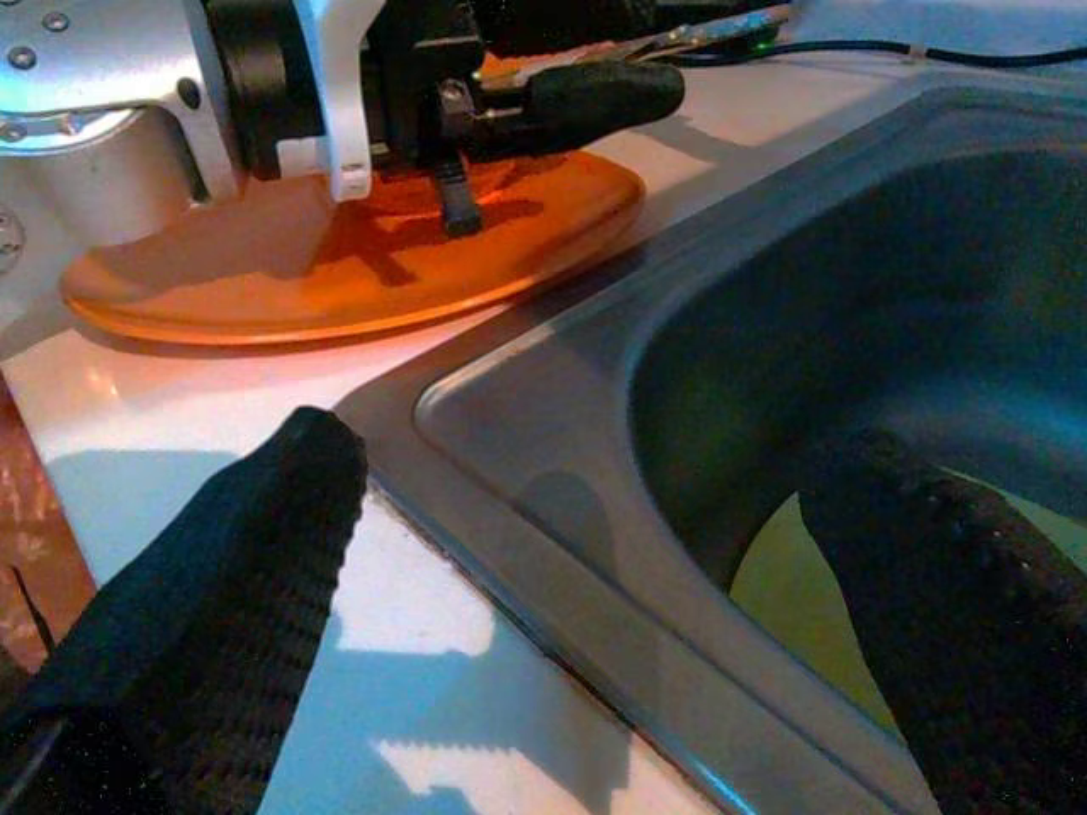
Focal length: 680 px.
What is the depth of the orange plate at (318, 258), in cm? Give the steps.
Real size ≈ 21.1 cm
Edge pixels: (61, 284), (624, 229)
Size in the image = √((624 − 61)² + (284 − 229)²) = 566 px
Distance from the camera = focal length × real size ÷ size in the image = 680 × 21.1 ÷ 566 = 25.3 cm
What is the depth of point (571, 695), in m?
0.135
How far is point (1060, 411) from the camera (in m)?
0.383
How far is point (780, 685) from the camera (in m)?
0.133
